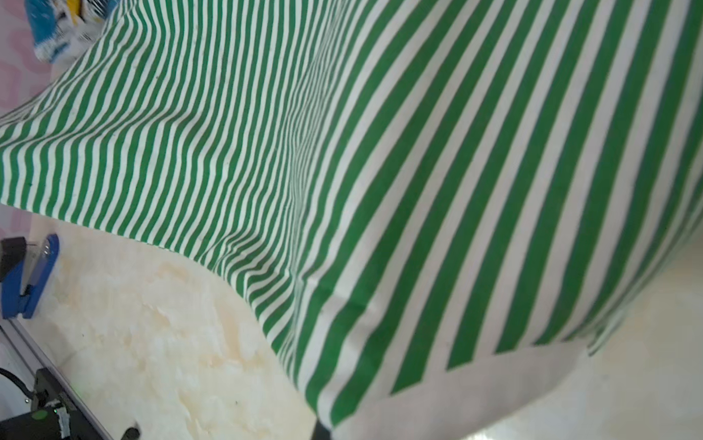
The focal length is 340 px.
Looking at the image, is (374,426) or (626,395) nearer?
(374,426)

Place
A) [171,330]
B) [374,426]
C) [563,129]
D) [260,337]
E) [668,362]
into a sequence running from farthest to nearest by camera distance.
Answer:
[171,330] > [260,337] > [668,362] > [563,129] > [374,426]

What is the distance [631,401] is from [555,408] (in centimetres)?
3.2

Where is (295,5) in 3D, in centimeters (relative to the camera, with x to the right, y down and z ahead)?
(-3.7, -13.1, 22.5)

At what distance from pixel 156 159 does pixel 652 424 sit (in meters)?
0.318

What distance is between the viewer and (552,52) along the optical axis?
0.106m

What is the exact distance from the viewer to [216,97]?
0.826 ft

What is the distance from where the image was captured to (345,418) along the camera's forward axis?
3.20 inches

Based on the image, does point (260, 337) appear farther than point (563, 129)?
Yes

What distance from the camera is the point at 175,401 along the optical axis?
0.339 meters

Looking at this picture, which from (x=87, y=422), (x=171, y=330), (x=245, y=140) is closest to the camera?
(x=245, y=140)

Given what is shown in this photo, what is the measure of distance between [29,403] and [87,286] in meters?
0.235

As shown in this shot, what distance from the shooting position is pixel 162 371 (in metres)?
0.352

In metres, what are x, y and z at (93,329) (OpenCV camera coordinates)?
(-0.329, 0.130, 0.430)

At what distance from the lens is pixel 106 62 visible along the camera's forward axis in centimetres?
26.1

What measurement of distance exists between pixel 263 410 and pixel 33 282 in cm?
46.6

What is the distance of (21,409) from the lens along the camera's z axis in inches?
20.99

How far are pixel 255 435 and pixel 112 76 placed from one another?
28.9 cm

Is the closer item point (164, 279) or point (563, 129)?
point (563, 129)

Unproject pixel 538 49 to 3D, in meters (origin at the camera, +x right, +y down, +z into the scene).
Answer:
(0.058, -0.049, 0.108)

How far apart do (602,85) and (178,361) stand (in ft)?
1.251

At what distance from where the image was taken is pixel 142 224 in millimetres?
253

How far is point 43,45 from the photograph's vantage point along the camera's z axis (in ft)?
1.578
